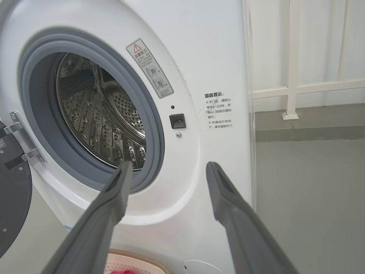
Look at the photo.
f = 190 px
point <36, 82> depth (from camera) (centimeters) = 32.6
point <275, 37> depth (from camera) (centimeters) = 78.4
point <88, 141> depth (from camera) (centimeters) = 57.2
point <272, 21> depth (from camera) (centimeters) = 76.0
